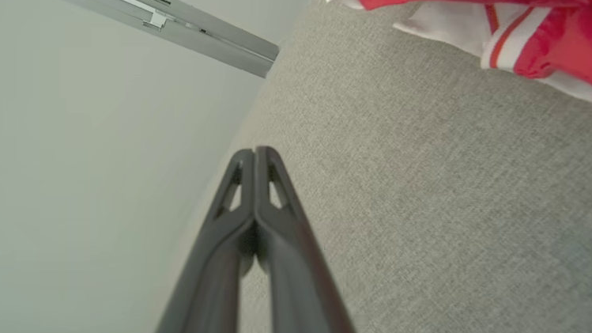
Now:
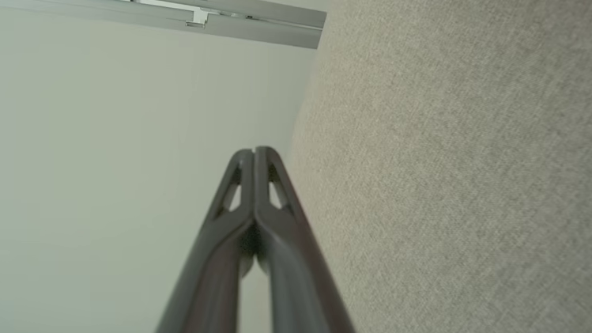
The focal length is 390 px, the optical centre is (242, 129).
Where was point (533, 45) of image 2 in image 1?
[447, 116]
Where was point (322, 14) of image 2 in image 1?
[275, 47]
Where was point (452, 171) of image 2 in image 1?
[365, 209]
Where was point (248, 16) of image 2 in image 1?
[202, 30]
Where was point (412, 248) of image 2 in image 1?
hidden
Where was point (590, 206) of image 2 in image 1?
[468, 254]
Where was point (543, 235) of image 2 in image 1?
[429, 273]
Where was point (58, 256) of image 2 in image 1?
out of view
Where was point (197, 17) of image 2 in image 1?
[155, 20]
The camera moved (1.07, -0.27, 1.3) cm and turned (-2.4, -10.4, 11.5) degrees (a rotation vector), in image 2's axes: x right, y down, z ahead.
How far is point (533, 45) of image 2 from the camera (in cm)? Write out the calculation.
Same point in image 1: (447, 116)
Lens distortion: small
Corrected for the turn = (447, 116) rotated by (2.4, 10.4, -11.5) degrees = (539, 43)
Disparity in x = 539 - 533 = 6 px, too small to triangulate
Estimated depth ≈ 14.8 cm
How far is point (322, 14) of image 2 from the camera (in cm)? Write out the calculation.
Same point in image 1: (275, 47)
Lens distortion: small
Corrected for the turn = (275, 47) rotated by (2.4, 10.4, -11.5) degrees = (329, 15)
Disparity in x = 329 - 322 = 7 px, too small to triangulate
Estimated depth ≈ 73.1 cm
